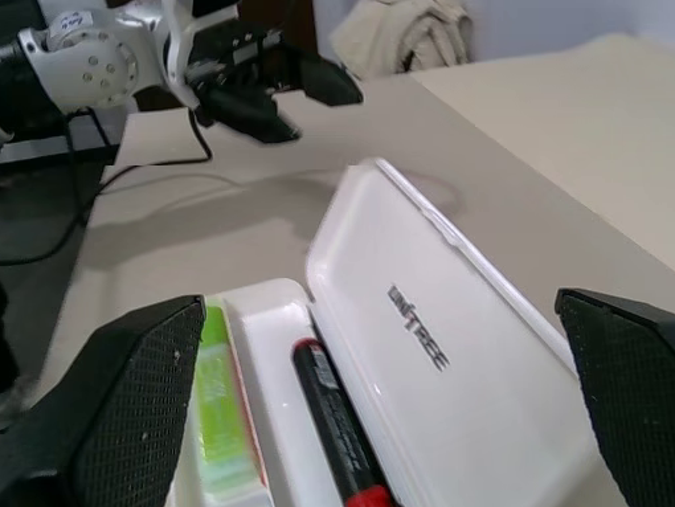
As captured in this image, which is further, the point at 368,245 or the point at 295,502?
the point at 368,245

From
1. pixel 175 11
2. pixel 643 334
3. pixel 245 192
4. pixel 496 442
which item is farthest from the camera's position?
pixel 245 192

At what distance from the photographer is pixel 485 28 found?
961mm

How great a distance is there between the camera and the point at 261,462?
0.710ft

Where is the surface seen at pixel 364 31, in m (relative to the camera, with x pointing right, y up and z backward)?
(0.054, 0.439, -1.049)

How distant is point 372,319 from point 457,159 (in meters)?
0.272

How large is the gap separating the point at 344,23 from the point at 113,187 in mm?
781

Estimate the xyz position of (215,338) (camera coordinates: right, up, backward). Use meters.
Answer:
(-0.064, -0.045, -0.274)

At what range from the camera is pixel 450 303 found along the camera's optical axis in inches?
7.78

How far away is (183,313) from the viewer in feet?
0.294

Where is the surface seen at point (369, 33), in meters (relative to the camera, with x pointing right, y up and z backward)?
(0.064, 0.432, -1.044)

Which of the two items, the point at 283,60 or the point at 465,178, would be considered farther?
the point at 465,178

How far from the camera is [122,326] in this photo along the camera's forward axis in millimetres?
77

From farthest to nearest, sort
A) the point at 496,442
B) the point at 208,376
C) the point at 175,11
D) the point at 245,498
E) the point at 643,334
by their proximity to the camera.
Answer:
1. the point at 175,11
2. the point at 208,376
3. the point at 245,498
4. the point at 496,442
5. the point at 643,334

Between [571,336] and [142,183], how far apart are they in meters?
0.445

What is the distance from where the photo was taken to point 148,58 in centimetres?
34.7

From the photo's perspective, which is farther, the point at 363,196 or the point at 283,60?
the point at 283,60

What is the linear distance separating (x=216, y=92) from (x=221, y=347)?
0.522ft

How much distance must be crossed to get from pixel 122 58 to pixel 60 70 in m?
0.038

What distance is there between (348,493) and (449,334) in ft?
0.240

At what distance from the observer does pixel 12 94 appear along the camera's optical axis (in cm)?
32.5

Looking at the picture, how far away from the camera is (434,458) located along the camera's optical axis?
0.189 metres

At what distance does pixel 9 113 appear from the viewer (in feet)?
1.079
